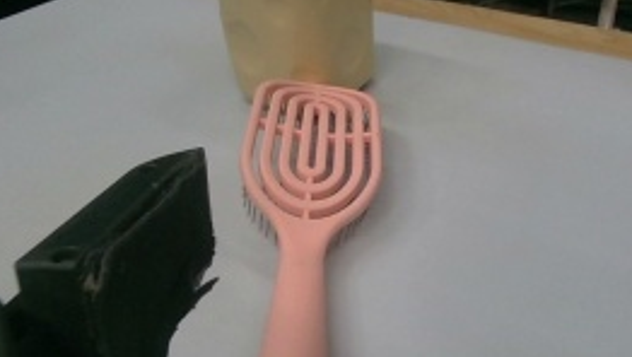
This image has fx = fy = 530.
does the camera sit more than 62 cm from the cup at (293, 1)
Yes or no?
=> No
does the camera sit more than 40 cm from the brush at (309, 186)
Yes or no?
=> No
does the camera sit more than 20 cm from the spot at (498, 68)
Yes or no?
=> Yes
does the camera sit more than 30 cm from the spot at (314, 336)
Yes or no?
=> No
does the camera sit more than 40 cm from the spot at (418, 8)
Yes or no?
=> Yes
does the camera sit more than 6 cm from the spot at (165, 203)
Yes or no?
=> Yes
